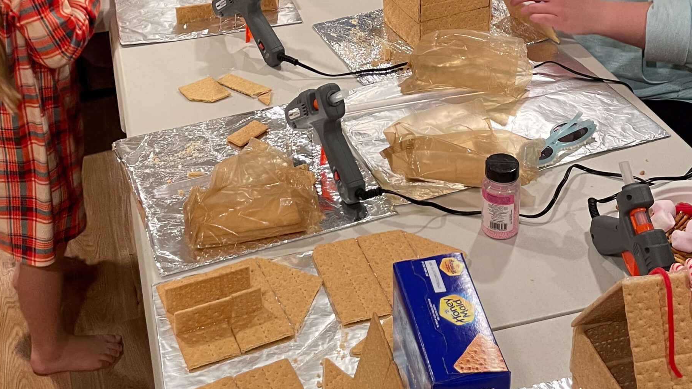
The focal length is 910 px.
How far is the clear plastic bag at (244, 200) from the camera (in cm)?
138.0
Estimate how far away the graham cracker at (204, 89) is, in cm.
172.3
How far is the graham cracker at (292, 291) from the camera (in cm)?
127.7
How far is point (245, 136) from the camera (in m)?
1.577
